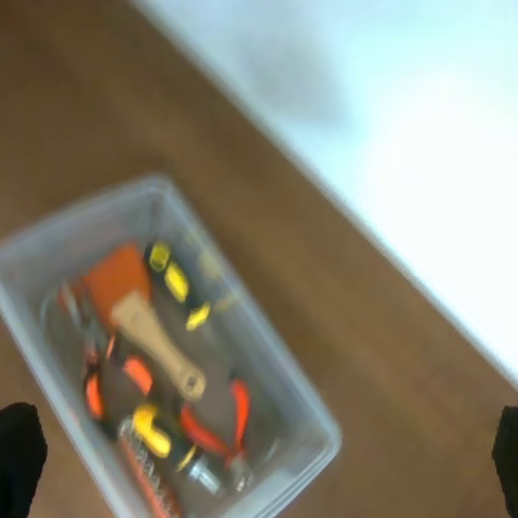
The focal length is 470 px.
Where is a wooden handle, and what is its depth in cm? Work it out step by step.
Position in the image: (134, 317)
Opposite edges: (120, 301), (204, 389)
Span in the image = sqrt((204 - 120)^2 + (389 - 301)^2) = 122 px
Physical span ≈ 12.8 cm
Distance = focal length * physical span / span in the image = 470 * 12.8 / 122 = 49.3 cm
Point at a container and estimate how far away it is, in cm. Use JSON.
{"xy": [137, 213], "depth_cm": 49.1}
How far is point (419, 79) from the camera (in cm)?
44.5
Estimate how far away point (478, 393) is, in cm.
58.2
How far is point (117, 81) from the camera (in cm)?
63.2
